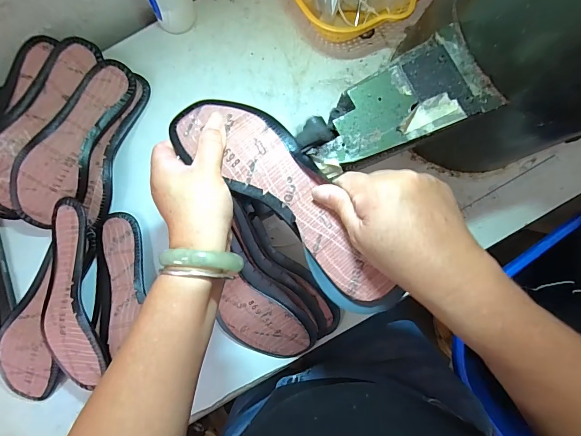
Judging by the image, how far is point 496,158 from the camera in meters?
0.477

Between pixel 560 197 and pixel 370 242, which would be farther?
pixel 560 197

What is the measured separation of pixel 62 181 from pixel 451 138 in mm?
517

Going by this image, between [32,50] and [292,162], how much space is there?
386 millimetres

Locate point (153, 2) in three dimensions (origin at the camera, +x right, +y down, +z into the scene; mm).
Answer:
(-176, -276, 448)

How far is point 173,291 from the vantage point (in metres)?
0.264

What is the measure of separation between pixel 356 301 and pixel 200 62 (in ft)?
1.336

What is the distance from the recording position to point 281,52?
1.686ft

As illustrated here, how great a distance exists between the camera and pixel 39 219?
45.5 centimetres

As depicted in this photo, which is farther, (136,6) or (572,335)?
(136,6)

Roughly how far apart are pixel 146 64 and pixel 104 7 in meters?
0.082

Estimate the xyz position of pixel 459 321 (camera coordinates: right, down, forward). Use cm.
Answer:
(10.8, 6.6, 23.2)

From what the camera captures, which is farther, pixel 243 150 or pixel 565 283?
pixel 565 283

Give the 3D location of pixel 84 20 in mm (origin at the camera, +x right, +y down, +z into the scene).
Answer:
(-276, -265, 465)

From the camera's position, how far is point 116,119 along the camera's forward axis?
0.482 meters

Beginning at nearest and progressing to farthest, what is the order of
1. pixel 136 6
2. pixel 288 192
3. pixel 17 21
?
pixel 288 192 → pixel 17 21 → pixel 136 6

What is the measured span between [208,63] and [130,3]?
0.415ft

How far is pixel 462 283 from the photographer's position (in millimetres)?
229

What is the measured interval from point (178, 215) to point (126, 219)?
0.237m

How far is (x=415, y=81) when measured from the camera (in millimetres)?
321

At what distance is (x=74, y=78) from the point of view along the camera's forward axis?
0.448m

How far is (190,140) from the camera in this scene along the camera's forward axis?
0.326m

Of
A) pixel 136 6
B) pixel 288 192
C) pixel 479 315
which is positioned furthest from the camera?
pixel 136 6
